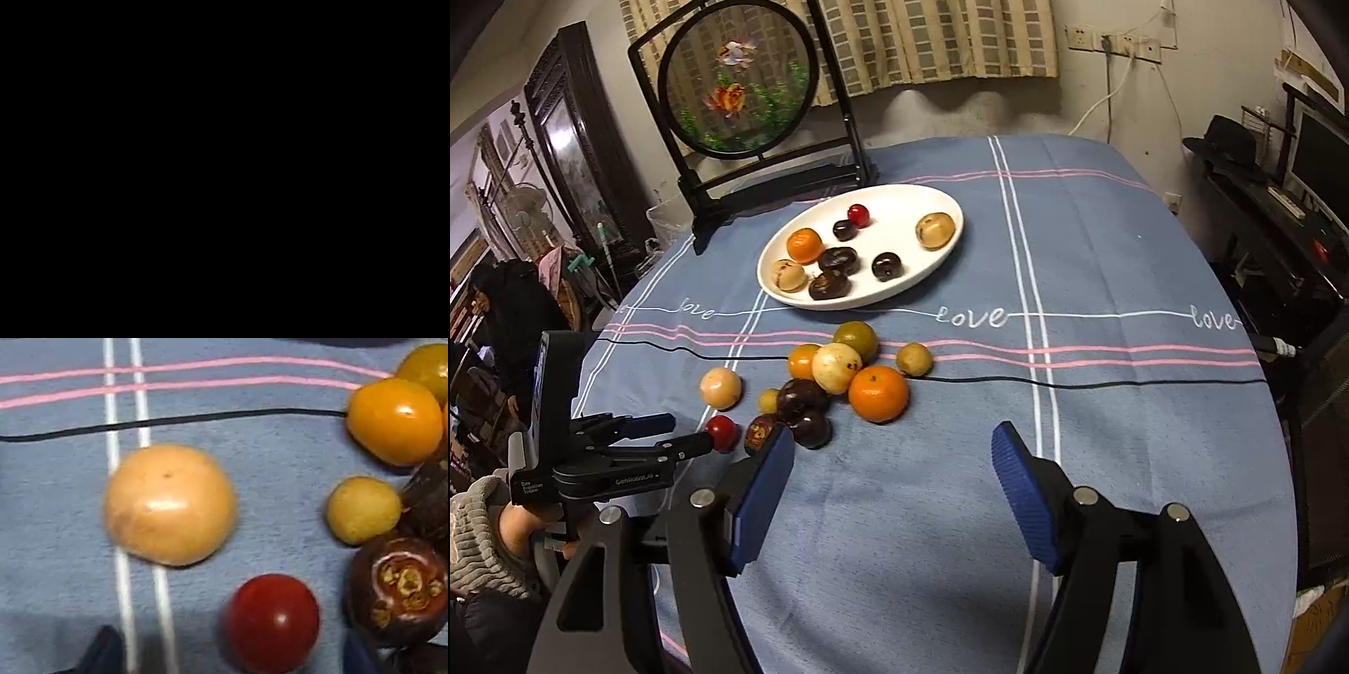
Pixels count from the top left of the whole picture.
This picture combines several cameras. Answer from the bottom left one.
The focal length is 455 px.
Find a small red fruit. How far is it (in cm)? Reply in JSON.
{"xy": [272, 624], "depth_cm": 13.1}
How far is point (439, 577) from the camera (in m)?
0.149
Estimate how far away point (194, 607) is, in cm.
15.6
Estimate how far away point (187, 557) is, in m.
0.152
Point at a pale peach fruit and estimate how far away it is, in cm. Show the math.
Position in the image: (170, 504)
Opposite edges: (103, 505), (238, 505)
Apparent size = 238 - 103 = 135 px
Physical size ≈ 4.6 cm
Depth = focal length * physical size / apparent size = 455 * 4.6 / 135 = 15.5 cm
